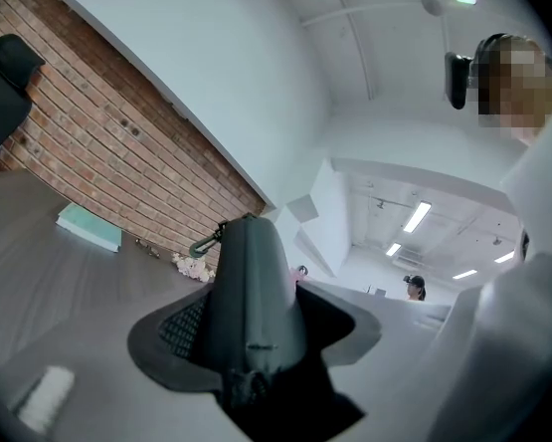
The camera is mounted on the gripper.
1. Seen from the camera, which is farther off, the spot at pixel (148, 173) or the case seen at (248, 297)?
The spot at pixel (148, 173).
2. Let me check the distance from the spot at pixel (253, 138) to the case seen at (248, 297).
97.4 centimeters.
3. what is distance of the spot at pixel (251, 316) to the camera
7.5 centimeters.
